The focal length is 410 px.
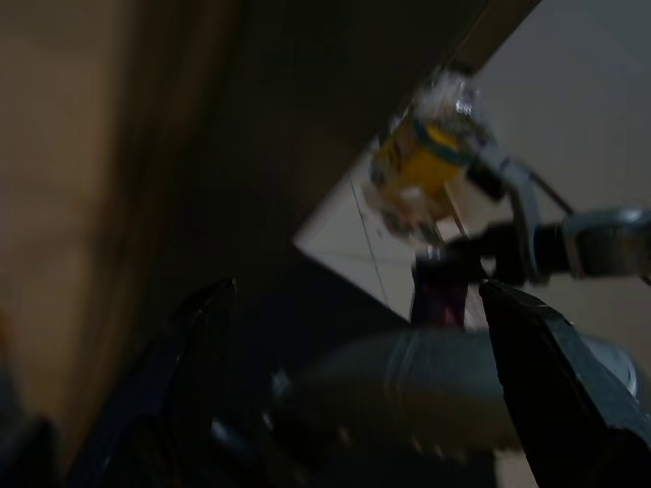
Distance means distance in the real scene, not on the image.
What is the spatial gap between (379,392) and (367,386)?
1.4 cm

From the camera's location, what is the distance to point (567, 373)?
0.239ft

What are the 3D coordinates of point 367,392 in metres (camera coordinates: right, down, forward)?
(0.038, 0.133, 0.365)

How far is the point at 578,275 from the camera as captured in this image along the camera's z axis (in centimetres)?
33.1

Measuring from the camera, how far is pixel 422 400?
0.331 metres

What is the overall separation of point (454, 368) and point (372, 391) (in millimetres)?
78

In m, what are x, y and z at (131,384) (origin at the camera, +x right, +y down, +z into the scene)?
(-0.033, 0.023, 0.068)

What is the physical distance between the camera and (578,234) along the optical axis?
325mm

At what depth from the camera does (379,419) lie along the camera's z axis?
1.186 feet

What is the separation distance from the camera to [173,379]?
70mm

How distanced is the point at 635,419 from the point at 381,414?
1.054 ft

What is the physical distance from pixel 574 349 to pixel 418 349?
0.939 ft

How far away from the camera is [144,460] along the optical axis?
0.206 ft

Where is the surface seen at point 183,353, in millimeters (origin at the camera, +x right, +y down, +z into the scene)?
(-26, 20, 75)

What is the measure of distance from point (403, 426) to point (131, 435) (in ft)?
1.077

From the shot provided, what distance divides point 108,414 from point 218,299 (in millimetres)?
38

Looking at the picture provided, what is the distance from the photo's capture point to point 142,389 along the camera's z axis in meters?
0.066

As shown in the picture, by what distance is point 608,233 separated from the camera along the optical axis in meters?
0.312
